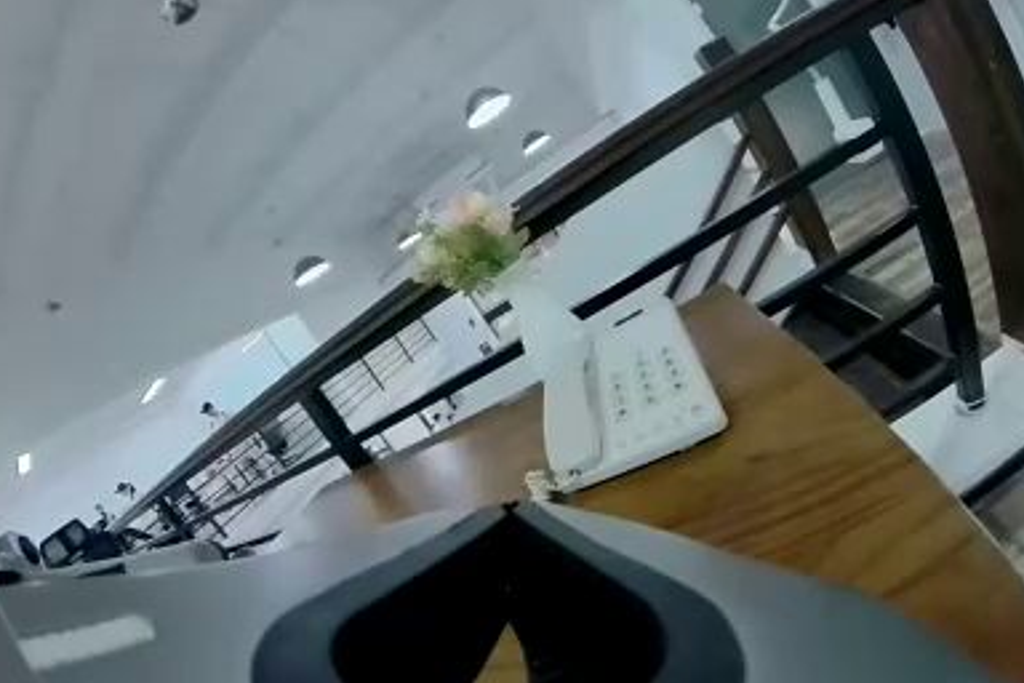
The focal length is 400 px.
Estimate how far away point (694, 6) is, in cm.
274.5
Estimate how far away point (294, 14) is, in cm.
278.2
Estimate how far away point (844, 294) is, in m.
1.72
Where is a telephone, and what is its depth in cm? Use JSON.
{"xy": [630, 398], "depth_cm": 45.4}
